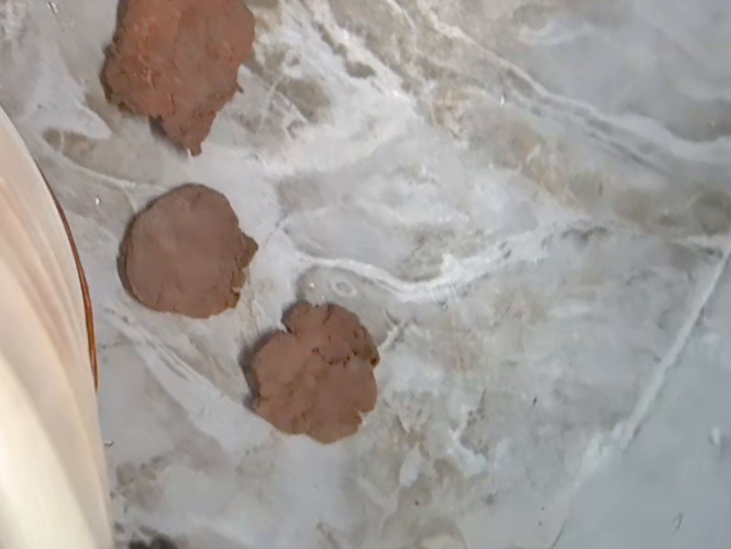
1. Can you tell how far the mud @ column 180, row 57 is from the camera?
It's roughly 21.4 cm from the lens.
2. nearer the camera? pixel column 377, row 158 or pixel column 36, row 453
Pixel column 36, row 453 is in front.
3. Compare pixel column 378, row 25 with pixel column 615, row 419: which one is closer to the camera?
Going with pixel column 378, row 25.
4. Pixel column 351, row 463 vs pixel column 248, row 13: is the first one farther from the camera?
yep
